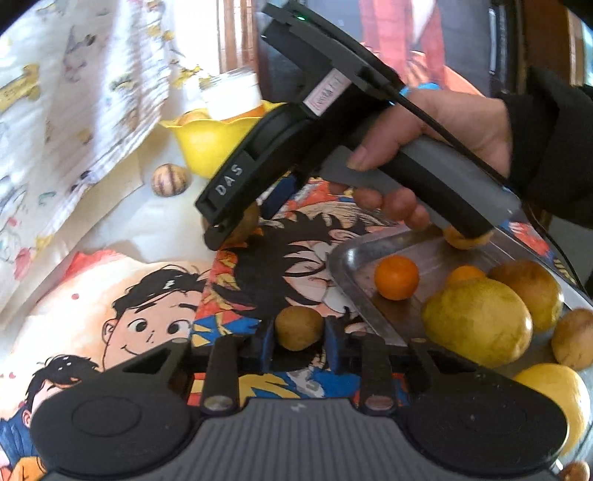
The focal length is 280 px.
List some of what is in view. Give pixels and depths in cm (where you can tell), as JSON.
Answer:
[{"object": "brownish pear", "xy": [530, 287], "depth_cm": 12.8}, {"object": "small brown kiwi", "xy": [298, 328], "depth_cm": 13.8}, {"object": "lemon", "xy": [560, 400]}, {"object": "metal tray", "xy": [352, 285], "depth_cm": 19.0}, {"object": "large yellow-green pear", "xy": [478, 320], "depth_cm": 11.7}]

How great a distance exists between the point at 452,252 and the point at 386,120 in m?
0.155

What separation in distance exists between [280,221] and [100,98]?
0.799 feet

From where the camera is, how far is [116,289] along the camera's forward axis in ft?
0.649

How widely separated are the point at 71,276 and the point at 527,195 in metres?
0.354

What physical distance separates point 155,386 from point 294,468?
0.043m

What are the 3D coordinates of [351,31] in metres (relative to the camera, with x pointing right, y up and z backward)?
(0.141, 0.597, -0.534)

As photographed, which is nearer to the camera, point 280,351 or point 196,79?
point 280,351

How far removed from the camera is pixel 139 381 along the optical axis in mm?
61

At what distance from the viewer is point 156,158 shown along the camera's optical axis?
354 mm

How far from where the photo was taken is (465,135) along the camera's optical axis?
12.2 cm

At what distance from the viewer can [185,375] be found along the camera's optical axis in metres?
0.081

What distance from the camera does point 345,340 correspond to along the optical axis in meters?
0.106

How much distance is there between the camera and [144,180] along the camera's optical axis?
1.111 ft

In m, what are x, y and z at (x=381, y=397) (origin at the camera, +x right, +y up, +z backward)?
(0.021, -0.036, -0.061)

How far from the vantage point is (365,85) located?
0.096 m

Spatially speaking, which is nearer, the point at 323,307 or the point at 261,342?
the point at 261,342

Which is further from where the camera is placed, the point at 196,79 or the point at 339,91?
the point at 196,79
